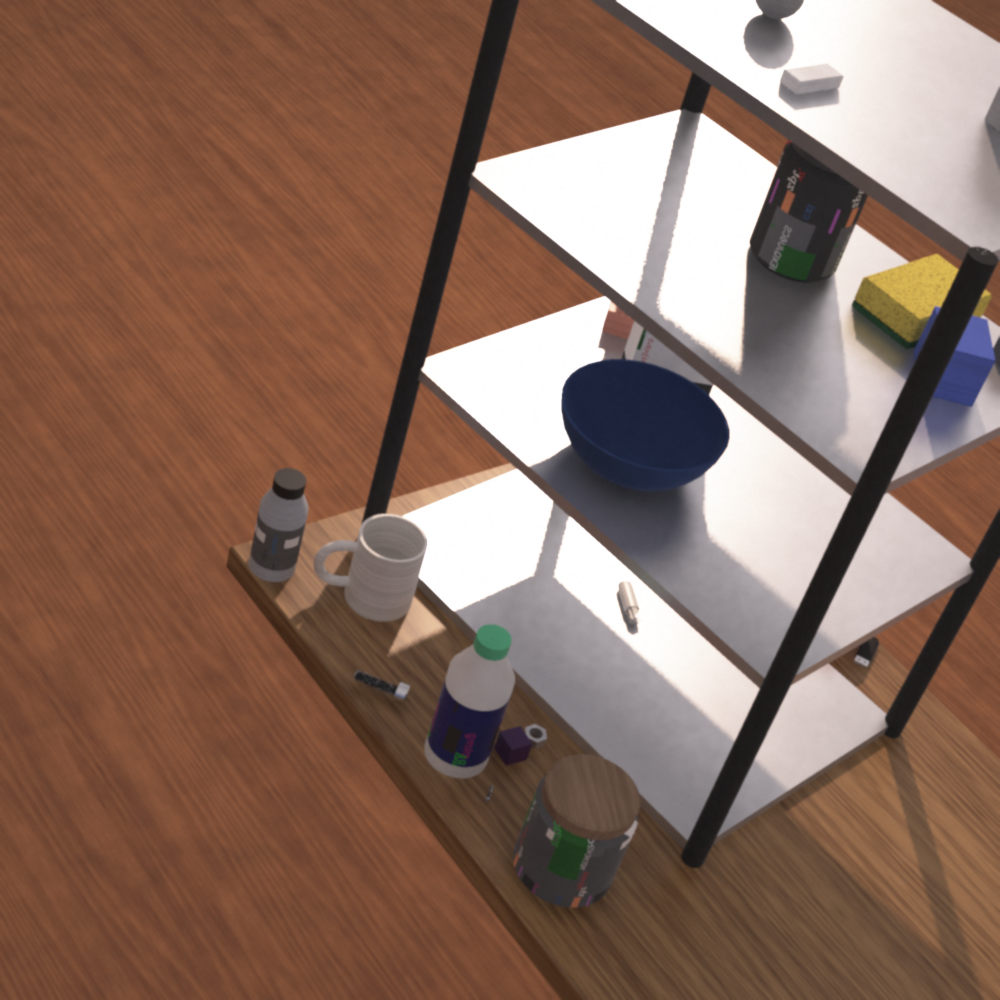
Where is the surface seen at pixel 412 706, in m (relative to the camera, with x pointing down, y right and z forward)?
(0.187, -0.079, 1.660)

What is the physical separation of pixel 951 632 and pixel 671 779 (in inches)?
11.54

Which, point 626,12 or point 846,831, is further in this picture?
point 846,831

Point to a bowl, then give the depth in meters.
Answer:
[642, 424], 1.669 meters

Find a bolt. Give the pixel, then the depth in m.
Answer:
(385, 686), 1.654 m

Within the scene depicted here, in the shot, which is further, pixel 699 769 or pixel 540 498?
pixel 540 498

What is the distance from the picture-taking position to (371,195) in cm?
372.4

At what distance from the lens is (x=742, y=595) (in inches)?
60.54

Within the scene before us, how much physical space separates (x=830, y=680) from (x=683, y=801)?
0.816 ft

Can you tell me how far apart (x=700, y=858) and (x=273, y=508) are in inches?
19.62

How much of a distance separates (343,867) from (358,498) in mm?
753

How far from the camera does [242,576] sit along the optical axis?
1.76 meters

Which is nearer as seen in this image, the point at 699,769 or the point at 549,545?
the point at 699,769

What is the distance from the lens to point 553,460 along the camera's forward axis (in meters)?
1.61

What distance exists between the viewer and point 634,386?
1.67 metres

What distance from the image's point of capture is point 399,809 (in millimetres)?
2543

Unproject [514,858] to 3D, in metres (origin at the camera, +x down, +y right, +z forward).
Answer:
(0.302, 0.012, 1.543)

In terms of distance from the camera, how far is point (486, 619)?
175.0 cm

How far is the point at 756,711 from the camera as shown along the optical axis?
4.826 feet
